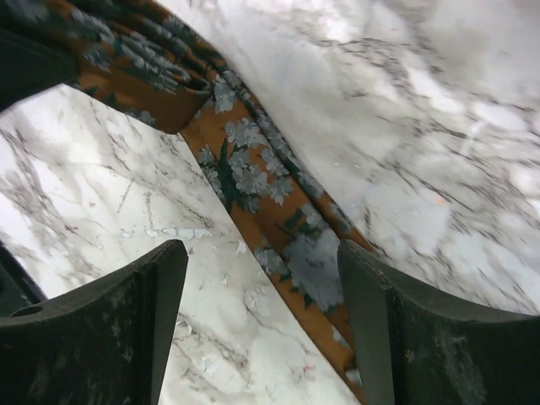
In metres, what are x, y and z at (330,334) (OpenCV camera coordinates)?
(0.031, 0.071, 0.180)

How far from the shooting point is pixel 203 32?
7.64 inches

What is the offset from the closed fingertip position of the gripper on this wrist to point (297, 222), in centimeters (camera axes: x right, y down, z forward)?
(1.9, -1.0, 2.9)

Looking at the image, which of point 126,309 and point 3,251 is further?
point 3,251

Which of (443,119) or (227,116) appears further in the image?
(227,116)

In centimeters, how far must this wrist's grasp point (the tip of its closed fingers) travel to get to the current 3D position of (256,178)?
4.8

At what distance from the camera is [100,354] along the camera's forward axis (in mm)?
77

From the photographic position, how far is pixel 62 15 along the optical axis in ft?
0.41

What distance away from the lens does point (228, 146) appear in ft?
0.61

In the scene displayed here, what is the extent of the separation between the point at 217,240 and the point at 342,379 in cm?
11.0

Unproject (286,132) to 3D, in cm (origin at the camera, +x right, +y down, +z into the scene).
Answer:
(0.8, -4.1, 18.5)

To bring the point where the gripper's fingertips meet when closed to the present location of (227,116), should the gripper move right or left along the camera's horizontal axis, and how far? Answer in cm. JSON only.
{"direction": "left", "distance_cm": 1.9}

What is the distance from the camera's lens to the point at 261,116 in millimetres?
182

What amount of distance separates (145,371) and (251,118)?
129mm

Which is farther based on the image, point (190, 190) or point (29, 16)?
point (190, 190)

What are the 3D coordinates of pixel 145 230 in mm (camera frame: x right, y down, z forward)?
(-90, 18, 234)

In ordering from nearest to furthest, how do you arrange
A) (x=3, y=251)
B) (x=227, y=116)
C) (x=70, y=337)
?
(x=70, y=337)
(x=227, y=116)
(x=3, y=251)

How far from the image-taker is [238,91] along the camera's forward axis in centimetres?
18.2

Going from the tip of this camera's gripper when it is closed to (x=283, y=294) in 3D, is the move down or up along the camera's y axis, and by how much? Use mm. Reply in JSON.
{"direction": "down", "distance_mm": 31}

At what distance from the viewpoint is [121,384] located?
0.09 m

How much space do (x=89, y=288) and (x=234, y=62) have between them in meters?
0.15

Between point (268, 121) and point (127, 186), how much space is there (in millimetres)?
118

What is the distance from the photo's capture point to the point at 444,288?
0.17 metres

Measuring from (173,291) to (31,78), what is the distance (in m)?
0.10

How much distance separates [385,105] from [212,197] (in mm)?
113

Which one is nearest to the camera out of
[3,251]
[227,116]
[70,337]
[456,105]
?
[70,337]

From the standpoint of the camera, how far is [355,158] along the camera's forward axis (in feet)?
0.57
